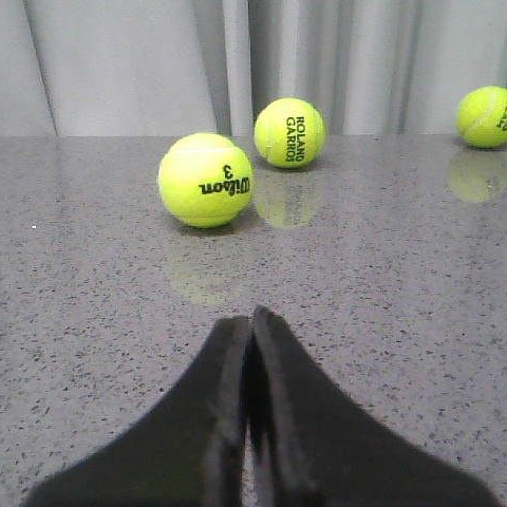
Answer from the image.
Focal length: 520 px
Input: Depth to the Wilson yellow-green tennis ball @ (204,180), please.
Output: 34.6 cm
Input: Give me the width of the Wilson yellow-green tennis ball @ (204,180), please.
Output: 6.6 cm
